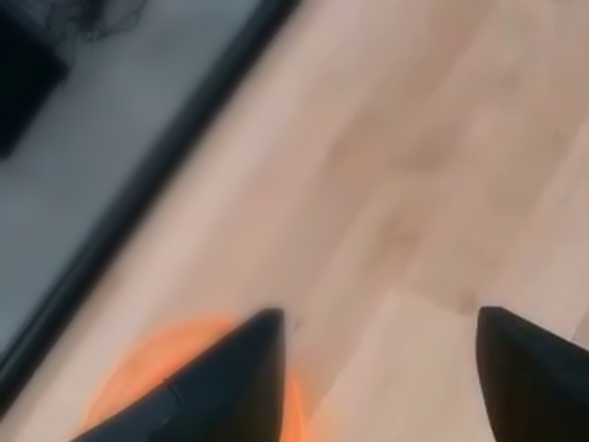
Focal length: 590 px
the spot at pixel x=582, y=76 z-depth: 32.2cm
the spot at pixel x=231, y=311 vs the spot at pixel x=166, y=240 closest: the spot at pixel x=231, y=311
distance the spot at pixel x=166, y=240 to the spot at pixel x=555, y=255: 25.8cm
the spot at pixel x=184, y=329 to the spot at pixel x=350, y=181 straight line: 14.1cm
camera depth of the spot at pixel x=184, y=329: 37.3cm
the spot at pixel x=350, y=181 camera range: 36.6cm
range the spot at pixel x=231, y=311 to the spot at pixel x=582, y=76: 24.6cm
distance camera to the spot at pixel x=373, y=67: 40.3cm
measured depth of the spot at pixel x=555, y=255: 28.3cm
